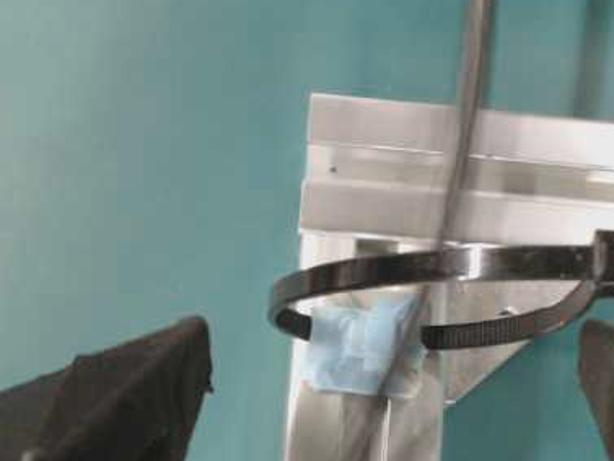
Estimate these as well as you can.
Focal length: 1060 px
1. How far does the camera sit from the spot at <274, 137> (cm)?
24.0 cm
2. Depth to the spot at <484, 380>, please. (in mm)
222 mm
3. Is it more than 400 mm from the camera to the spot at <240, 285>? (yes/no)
no
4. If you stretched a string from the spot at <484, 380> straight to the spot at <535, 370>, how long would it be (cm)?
1.1 cm
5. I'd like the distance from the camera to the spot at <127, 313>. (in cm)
22.7 cm
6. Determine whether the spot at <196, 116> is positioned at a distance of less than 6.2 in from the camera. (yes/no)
no
